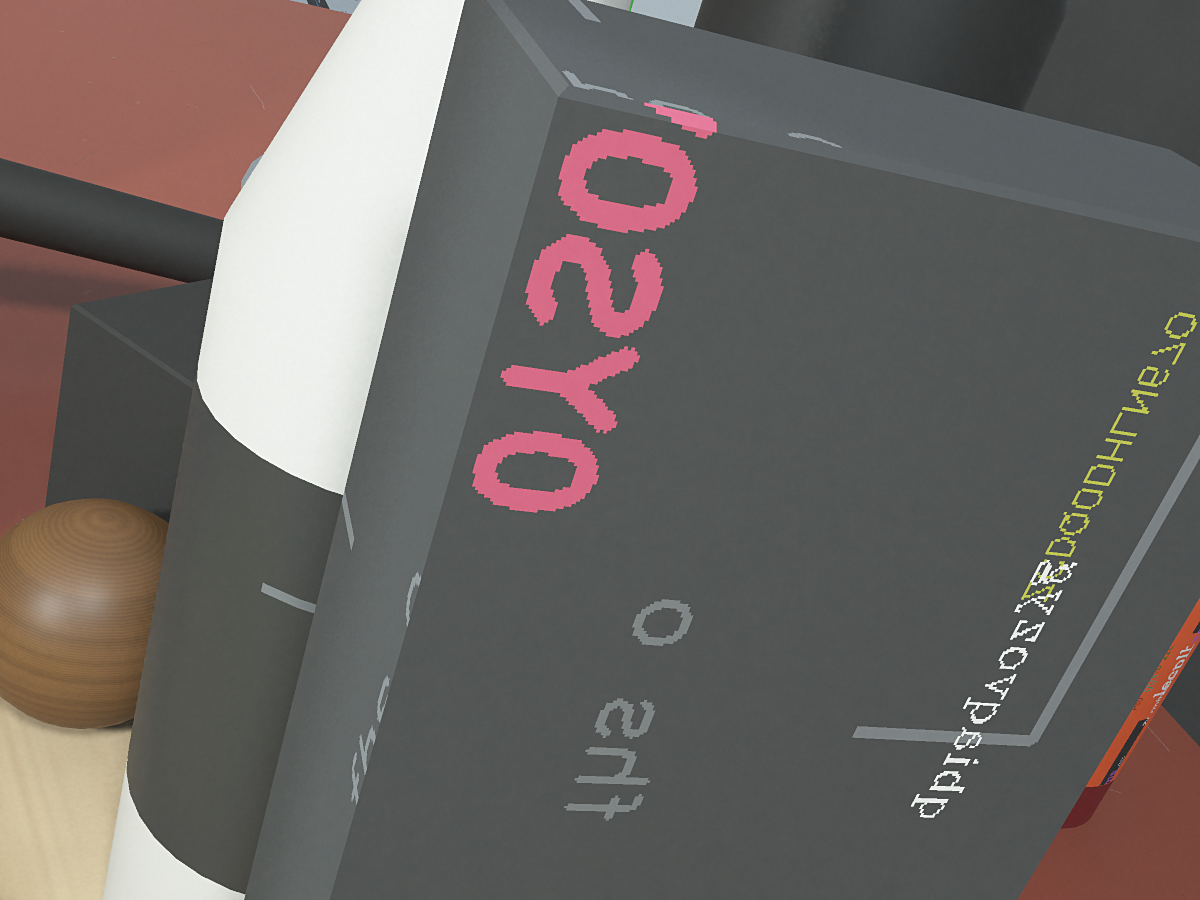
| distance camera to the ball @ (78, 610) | 27 cm |
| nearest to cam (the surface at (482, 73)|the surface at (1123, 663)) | the surface at (482, 73) |
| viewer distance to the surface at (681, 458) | 12 cm |
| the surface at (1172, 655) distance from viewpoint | 34 cm |
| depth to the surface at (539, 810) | 14 cm |
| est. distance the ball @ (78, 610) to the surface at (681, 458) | 18 cm |
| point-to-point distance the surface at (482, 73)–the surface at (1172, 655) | 28 cm |
